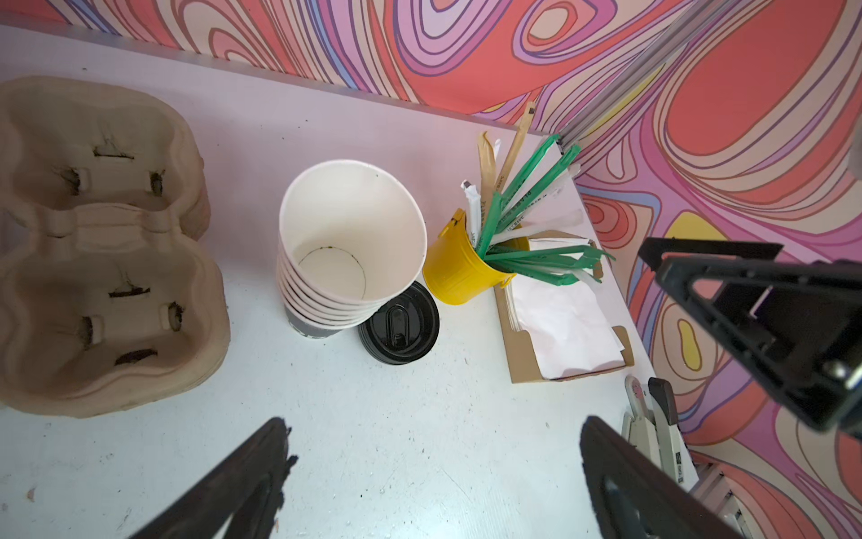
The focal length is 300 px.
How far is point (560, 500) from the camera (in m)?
0.393
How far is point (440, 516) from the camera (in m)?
0.321
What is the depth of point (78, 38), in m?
0.335
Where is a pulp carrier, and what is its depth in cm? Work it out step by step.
Position in the image: (107, 247)
Endpoints: (115, 86), (115, 411)
Apparent size = 411 - 86 = 325 px
Actual size ~ 21.8 cm
Depth = focal length * actual size / apparent size = 300 * 21.8 / 325 = 20.1 cm
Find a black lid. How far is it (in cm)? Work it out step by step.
Position in the image: (399, 324)
Endpoints: (371, 354), (436, 306)
Apparent size = sqrt((436 - 371)**2 + (354 - 306)**2) = 81 px
Actual size ~ 9.1 cm
Depth = focal length * actual size / apparent size = 300 * 9.1 / 81 = 33.7 cm
